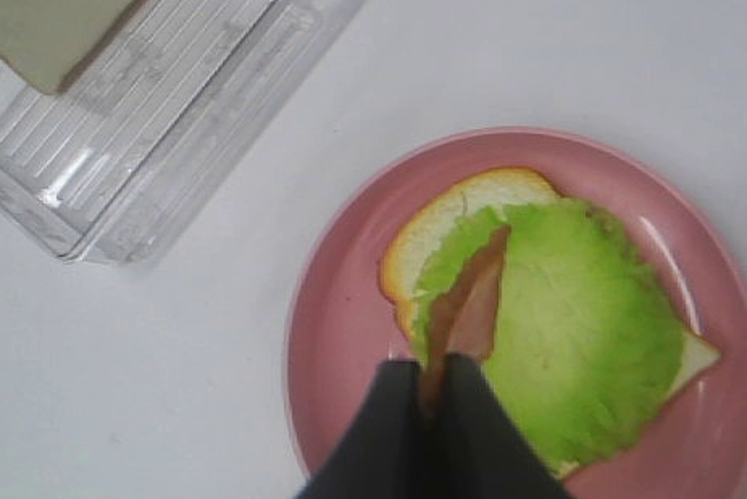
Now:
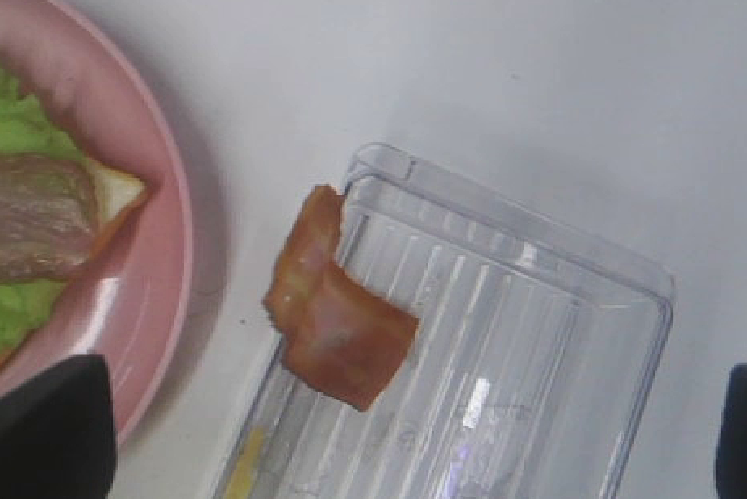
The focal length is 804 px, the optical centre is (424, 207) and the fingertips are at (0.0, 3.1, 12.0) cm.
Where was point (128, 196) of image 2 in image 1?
[705, 358]
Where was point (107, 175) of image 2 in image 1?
[691, 337]
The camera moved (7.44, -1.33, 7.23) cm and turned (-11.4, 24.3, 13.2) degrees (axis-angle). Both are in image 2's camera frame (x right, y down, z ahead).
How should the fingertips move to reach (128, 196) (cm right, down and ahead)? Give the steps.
Match in image 1: (705, 358)
Lens distortion: small
Without the rotation = (705, 358) rotated by (11.4, -24.3, -13.2) degrees = (361, 166)
Parallax in x = 361 - 128 = 233 px
Pixels from centre = 361 - 424 = -63 px
Depth = (focal length * move right - pixels from centre * move ahead) / parallax = (804 * 7.44 - (-63) * 7.23) / 233 = (5981.76 - (-455.49)) / 233 = 6437.25 / 233 = 27.6 cm
Right of the camera = (x - centre x) * depth / focal length = (128 - 424) * 27.6 / 804 = -10.2 cm
Down from the camera = (y - centre y) * depth / focal length = (196 - 207) * 27.6 / 804 = -0.4 cm
Offset = (right, down, depth) - fingertips = (-10.2, -0.4, 27.6) - (0.0, 3.1, 12.0) = (-10.2, -3.5, 15.6) cm
Between the fingers? no
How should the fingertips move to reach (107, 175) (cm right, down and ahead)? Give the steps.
Match in image 1: (691, 337)
Lens distortion: small
Without the rotation = (691, 337) rotated by (11.4, -24.3, -13.2) degrees = (345, 150)
Parallax in x = 345 - 107 = 238 px
Pixels from centre = 345 - 424 = -79 px
Depth = (focal length * move right - pixels from centre * move ahead) / parallax = (804 * 7.44 - (-79) * 7.23) / 238 = (5981.76 - (-571.17)) / 238 = 6552.93 / 238 = 27.5 cm
Right of the camera = (x - centre x) * depth / focal length = (107 - 424) * 27.5 / 804 = -10.8 cm
Down from the camera = (y - centre y) * depth / focal length = (175 - 207) * 27.5 / 804 = -1.1 cm
Offset = (right, down, depth) - fingertips = (-10.8, -1.1, 27.5) - (0.0, 3.1, 12.0) = (-10.8, -4.2, 15.5) cm
Between the fingers? no
